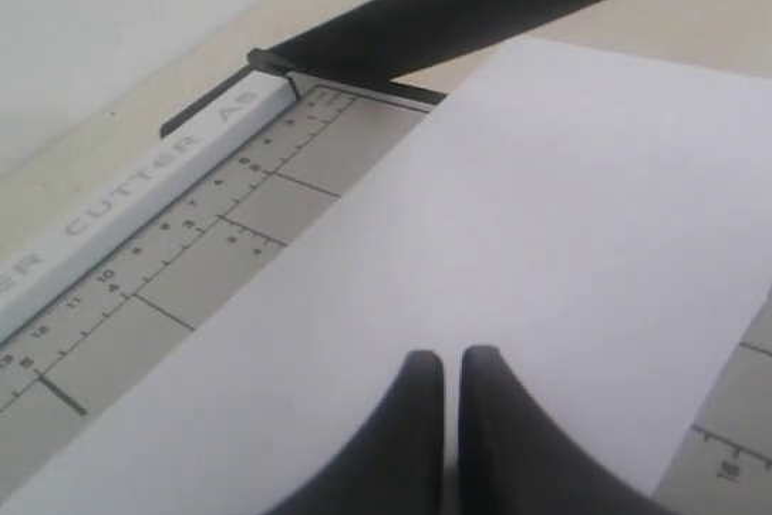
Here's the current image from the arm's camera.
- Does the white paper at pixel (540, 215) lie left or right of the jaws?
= right
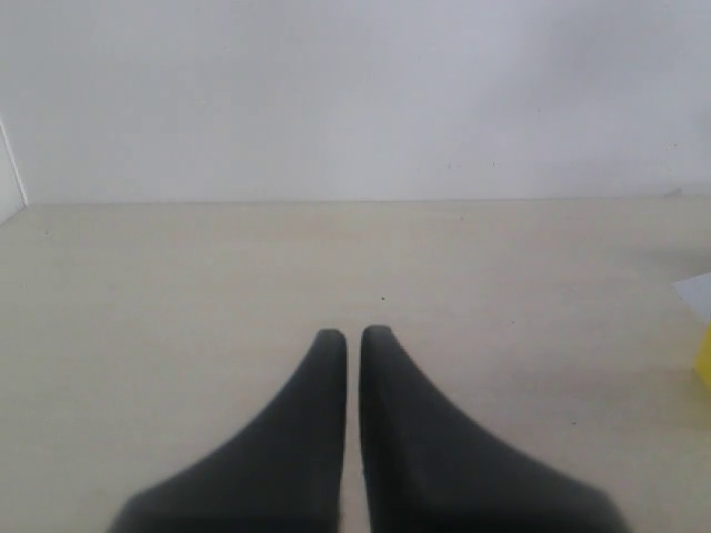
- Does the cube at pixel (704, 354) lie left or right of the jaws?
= right
